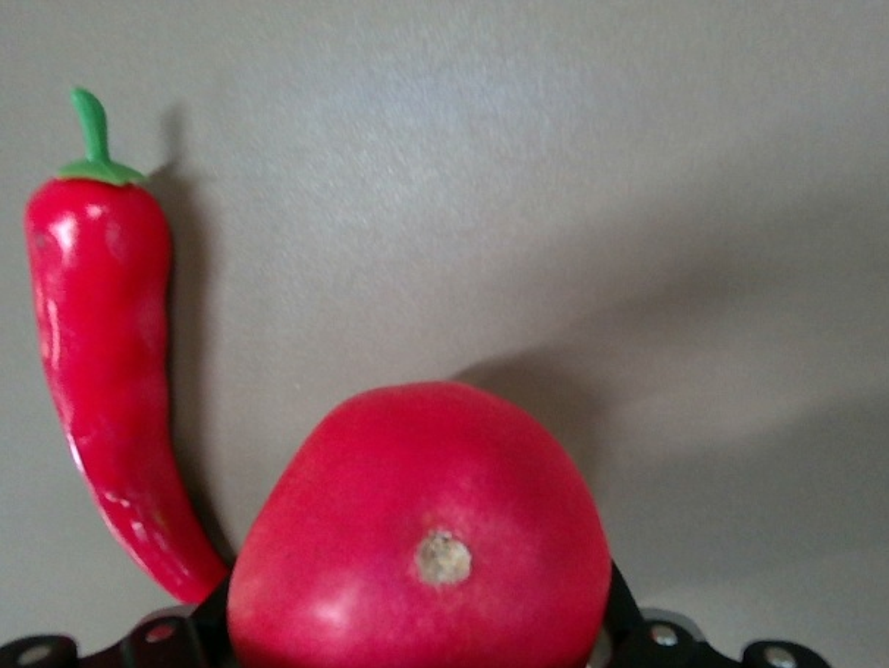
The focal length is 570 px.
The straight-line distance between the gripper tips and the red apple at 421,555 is 7.6 cm.
